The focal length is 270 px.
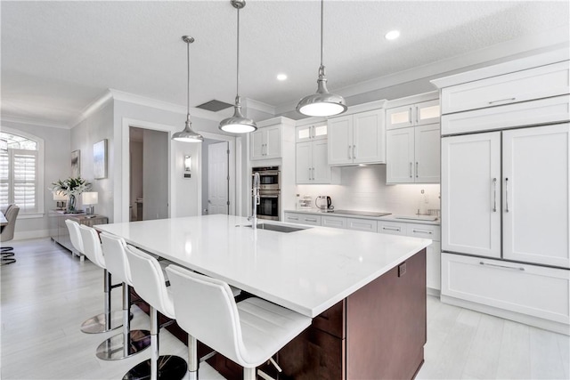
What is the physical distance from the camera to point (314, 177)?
14.7 ft

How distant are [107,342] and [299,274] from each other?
201cm

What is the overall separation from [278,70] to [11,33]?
2.80 m

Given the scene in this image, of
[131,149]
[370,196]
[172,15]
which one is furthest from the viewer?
[131,149]

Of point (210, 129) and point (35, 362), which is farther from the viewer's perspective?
point (210, 129)

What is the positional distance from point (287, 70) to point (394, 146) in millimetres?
1746

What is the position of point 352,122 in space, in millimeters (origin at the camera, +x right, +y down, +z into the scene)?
(963, -969, 3910)

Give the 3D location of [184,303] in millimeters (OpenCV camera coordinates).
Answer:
(-388, 441, 1058)

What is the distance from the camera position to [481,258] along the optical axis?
272 cm

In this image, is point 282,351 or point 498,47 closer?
point 282,351

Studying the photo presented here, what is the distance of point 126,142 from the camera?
448cm

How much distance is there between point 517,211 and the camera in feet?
8.25

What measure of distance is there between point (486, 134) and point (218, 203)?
5.20m

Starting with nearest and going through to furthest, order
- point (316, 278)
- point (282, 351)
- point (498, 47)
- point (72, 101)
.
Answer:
point (316, 278)
point (282, 351)
point (498, 47)
point (72, 101)

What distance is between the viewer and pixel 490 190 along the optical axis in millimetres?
2656

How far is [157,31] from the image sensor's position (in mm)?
2709

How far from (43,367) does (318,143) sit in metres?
3.93

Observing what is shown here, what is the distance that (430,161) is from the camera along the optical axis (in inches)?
129

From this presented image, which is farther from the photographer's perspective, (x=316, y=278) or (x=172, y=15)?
(x=172, y=15)

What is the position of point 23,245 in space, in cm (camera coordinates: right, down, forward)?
(-563, 119, 588)

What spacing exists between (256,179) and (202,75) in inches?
81.0

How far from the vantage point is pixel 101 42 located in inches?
114

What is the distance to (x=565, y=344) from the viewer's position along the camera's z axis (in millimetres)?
2193
